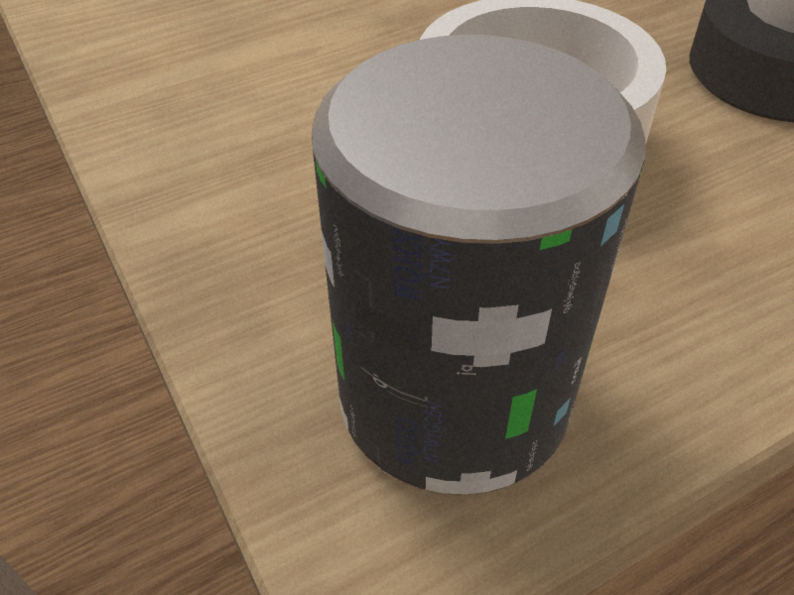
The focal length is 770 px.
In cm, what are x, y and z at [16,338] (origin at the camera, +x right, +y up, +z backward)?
(-73.3, -7.9, -148.4)

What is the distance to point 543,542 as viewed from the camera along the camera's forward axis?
0.714ft

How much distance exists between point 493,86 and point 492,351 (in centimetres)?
6.0

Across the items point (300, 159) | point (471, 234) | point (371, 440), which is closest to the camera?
point (471, 234)

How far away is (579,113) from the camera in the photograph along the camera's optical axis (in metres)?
0.17

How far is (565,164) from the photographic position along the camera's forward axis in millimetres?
157

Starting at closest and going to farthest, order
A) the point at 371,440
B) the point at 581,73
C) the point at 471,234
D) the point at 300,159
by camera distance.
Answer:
the point at 471,234 → the point at 581,73 → the point at 371,440 → the point at 300,159

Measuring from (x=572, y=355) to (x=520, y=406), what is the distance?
1.8cm

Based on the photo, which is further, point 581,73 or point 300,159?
point 300,159

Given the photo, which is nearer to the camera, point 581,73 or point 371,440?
point 581,73

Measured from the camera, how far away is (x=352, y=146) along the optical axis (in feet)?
0.53

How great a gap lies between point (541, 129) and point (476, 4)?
0.19m

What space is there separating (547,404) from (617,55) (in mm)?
182

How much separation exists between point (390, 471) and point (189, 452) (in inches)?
45.75

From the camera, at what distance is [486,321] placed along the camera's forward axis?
0.17m

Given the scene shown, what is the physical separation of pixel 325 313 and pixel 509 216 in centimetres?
13.8

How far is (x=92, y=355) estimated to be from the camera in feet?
4.77

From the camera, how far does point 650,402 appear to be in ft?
0.82

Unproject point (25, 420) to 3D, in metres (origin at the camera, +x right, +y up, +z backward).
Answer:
(-0.655, -0.218, -1.357)

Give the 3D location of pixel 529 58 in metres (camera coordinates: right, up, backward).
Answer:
(0.032, 0.057, -0.184)

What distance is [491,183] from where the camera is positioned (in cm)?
15.3

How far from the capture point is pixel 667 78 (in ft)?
1.24
